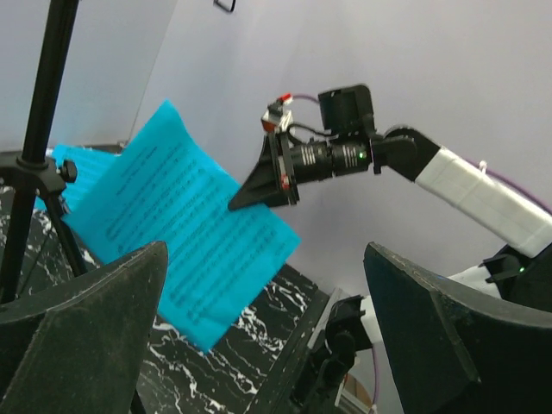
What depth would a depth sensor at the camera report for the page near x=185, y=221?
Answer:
45.2 cm
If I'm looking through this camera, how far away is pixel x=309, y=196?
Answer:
82.9 cm
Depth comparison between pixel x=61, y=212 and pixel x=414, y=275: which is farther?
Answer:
pixel x=61, y=212
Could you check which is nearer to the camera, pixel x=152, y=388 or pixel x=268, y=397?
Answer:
pixel x=152, y=388
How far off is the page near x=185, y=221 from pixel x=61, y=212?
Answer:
15.2 cm
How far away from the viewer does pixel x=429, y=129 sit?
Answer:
68.7 cm
